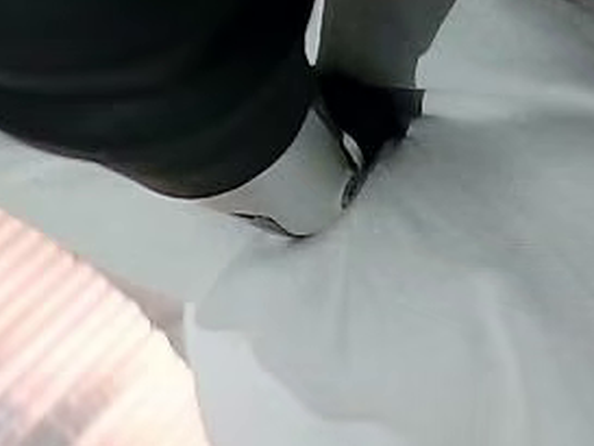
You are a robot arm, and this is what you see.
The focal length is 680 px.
Compare the depth of the surface at (112, 427) and the surface at (203, 72). Which is farther?
1. the surface at (112, 427)
2. the surface at (203, 72)
Answer: 1. the surface at (112, 427)
Give an estimate of the distance between the surface at (118, 375) and the surface at (112, 427).
1. 3.7 in
2. 5.2 in
3. 1.8 in
4. 2.6 in
Answer: 1. 3.7 in
Camera distance of the surface at (140, 94)?
1. 1.4 in
2. 3.1 in
Answer: 2. 3.1 in
Is the surface at (118, 375) nearer than 30 in to the camera or not?
1. Yes
2. No
Answer: 2. No
Any idea how far the surface at (203, 72) is from the surface at (140, 94)? I need it in inches.
Answer: 0.3 in
